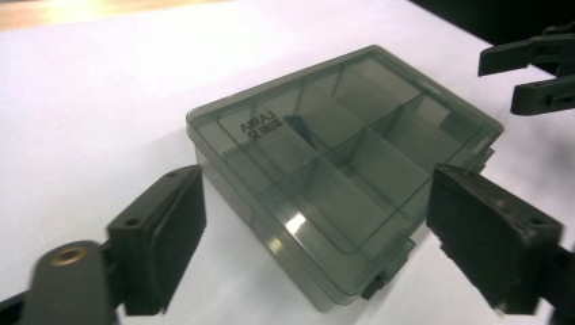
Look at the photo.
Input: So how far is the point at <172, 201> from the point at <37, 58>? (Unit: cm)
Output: 26.2
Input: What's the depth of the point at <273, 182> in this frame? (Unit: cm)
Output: 15.3
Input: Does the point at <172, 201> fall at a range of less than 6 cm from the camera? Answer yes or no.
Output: No.
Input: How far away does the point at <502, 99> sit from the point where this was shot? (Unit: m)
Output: 0.348
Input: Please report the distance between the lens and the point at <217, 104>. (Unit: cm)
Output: 18.1
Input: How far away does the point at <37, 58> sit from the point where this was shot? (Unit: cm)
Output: 24.3
